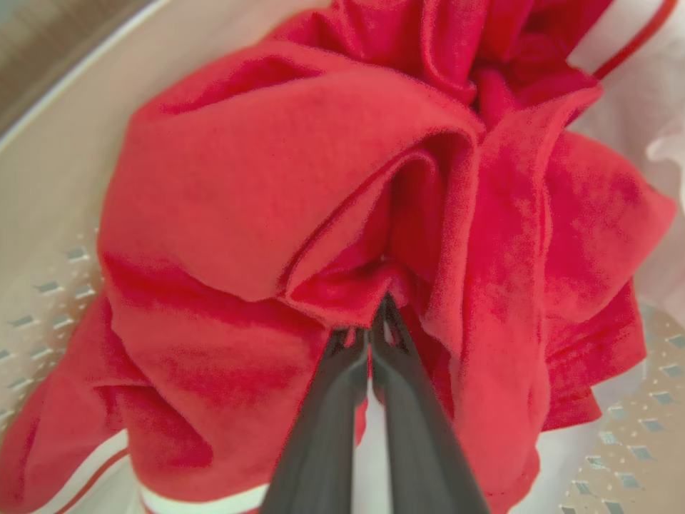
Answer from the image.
Find the distance between the spot at (669, 361) and the camera.
(A) 7.4 cm
(B) 23.2 cm
(C) 13.1 cm
(D) 4.1 cm
Answer: (C)
Find the distance between the spot at (468, 87) and the camera.
(A) 10.0 cm
(B) 15.2 cm
Answer: (A)
Find the distance between the spot at (14, 98) and the camera.
(A) 8.2 cm
(B) 31.7 cm
(C) 62.1 cm
(D) 16.2 cm
Answer: (A)
Find the distance between the spot at (98, 90) and the camera.
(A) 9.4 cm
(B) 4.7 cm
Answer: (A)
Find the distance between the spot at (633, 400) and the camera.
(A) 13.7 cm
(B) 25.4 cm
Answer: (A)
